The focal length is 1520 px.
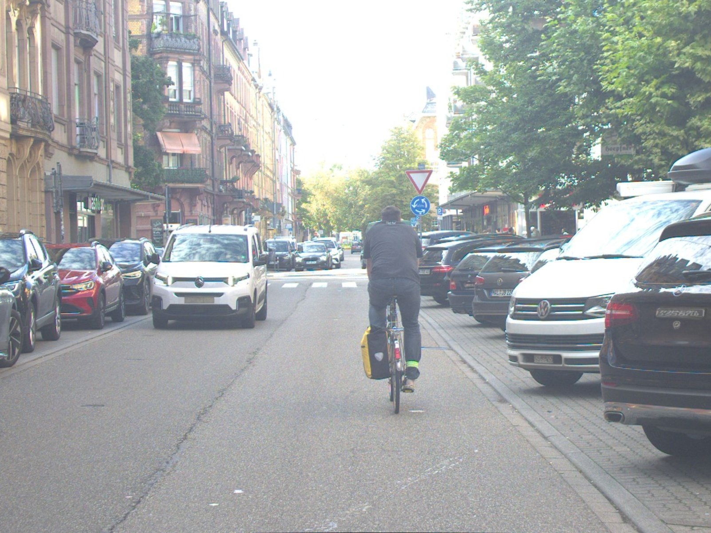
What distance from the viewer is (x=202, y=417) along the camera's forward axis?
43.8 ft

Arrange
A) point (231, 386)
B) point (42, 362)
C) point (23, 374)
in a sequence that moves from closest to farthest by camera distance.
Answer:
1. point (231, 386)
2. point (23, 374)
3. point (42, 362)

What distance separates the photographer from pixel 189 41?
7885cm

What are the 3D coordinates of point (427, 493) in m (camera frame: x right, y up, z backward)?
(0.43, -1.34, -9.07)

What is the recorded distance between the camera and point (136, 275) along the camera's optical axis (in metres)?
31.2

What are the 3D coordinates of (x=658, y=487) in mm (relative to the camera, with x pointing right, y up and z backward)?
(1834, -1328, -9196)

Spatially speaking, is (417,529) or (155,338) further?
(155,338)

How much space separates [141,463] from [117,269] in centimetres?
1662

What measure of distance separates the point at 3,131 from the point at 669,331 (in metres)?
28.0

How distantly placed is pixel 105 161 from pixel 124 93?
178 inches

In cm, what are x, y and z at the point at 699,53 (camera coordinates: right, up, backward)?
(713, 440, -3152)

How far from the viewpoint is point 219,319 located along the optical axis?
26.4 meters

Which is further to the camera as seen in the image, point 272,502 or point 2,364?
point 2,364

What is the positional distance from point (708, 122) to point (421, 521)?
2486cm

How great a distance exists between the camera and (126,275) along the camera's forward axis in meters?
27.9

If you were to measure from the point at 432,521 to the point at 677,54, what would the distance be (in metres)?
26.0

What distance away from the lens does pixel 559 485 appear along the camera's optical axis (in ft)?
31.0

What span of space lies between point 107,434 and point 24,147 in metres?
26.1

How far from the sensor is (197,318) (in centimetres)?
2649

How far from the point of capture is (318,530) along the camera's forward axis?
8010mm

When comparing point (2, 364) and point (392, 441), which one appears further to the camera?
point (2, 364)

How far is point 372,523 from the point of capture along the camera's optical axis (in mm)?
8257

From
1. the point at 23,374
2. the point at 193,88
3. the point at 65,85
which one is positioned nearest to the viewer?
the point at 23,374
